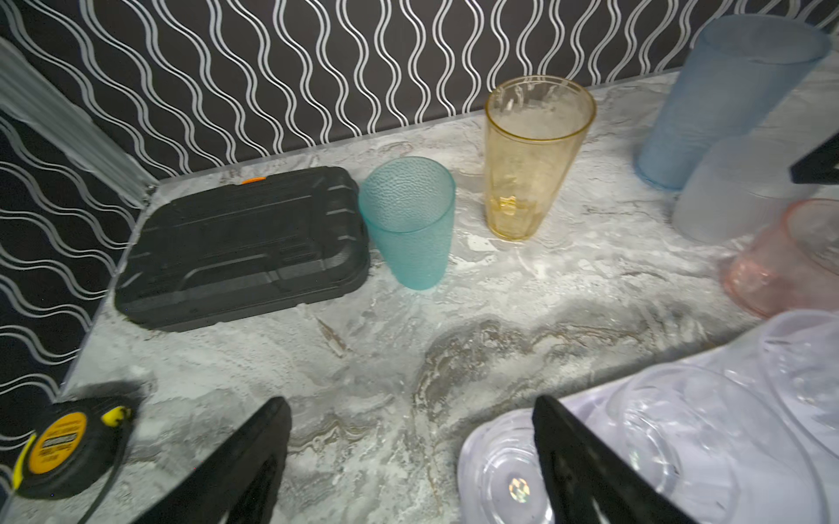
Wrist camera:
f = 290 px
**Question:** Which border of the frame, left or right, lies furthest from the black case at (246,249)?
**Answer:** Right.

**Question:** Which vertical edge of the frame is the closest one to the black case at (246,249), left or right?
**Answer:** Left.

